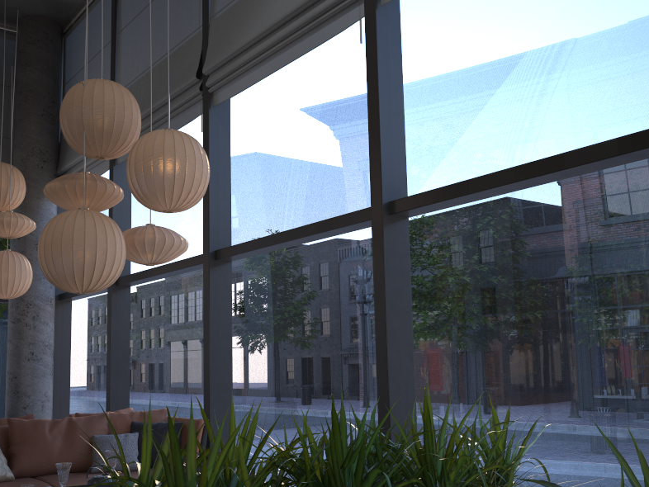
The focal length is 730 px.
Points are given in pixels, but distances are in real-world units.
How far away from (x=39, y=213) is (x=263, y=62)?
445 cm

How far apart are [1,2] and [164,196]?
595 cm

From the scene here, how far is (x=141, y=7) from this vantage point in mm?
7334

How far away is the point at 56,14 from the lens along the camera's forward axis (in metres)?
8.98

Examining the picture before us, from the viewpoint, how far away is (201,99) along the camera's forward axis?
6.12m

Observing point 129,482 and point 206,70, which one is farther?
point 206,70

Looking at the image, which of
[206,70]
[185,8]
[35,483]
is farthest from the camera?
[185,8]

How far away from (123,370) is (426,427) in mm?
5355

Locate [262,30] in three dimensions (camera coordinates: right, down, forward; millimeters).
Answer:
(-438, -1507, 5243)

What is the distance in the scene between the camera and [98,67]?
8.22m

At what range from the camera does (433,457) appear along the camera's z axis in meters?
2.66

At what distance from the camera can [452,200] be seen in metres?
3.81

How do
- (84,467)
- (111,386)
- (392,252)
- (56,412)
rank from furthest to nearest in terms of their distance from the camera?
(56,412), (111,386), (84,467), (392,252)

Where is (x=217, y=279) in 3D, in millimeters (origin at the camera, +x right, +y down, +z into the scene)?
(-837, 283, 5777)

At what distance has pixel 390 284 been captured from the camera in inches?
161

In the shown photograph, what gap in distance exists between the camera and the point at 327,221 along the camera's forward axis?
462 centimetres

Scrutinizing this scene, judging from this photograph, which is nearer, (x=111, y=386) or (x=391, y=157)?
(x=391, y=157)

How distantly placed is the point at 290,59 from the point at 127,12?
329cm

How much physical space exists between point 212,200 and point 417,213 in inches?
88.5

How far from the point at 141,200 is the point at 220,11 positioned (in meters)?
2.40

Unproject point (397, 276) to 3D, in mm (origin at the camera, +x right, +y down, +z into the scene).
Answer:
(413, 185, 4120)

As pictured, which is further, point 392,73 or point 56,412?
point 56,412

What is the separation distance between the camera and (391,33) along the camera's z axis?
14.3 ft
